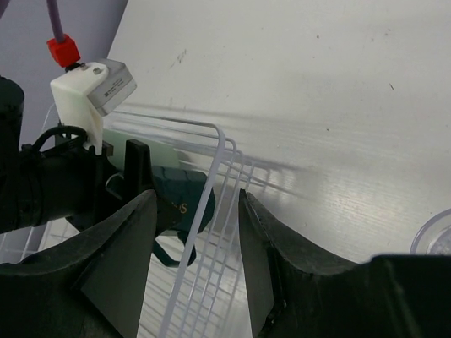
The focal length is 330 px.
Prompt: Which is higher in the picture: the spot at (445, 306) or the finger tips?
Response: the finger tips

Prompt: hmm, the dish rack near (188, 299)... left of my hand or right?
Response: left

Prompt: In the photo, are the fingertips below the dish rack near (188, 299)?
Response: no

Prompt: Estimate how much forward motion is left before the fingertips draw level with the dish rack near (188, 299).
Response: about 0.054 meters

